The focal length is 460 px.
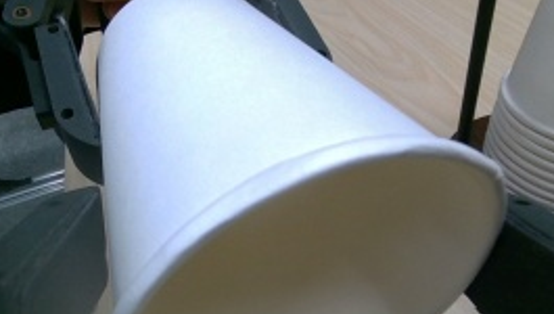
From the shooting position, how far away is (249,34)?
92 mm

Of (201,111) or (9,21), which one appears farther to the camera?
(9,21)

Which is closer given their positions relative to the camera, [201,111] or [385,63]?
[201,111]

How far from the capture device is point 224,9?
106 mm

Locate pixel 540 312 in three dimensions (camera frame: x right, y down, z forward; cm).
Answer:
(3.9, 2.3, 7.0)

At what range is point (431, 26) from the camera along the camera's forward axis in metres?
0.380

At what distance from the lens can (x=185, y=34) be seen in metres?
0.094

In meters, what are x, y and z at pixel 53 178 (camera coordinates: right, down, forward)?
(-0.667, 0.065, 1.299)

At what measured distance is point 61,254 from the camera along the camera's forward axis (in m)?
0.063

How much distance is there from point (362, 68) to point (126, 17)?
0.832ft

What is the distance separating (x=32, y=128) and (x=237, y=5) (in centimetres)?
164.8

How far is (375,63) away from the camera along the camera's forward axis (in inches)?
13.60

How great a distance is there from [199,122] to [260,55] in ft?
0.071

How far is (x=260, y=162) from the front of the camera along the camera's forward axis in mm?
57

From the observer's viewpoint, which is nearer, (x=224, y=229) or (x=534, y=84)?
(x=224, y=229)

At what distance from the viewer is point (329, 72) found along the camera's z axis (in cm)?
8.0

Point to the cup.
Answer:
[270, 204]

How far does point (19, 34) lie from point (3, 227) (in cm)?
126.8
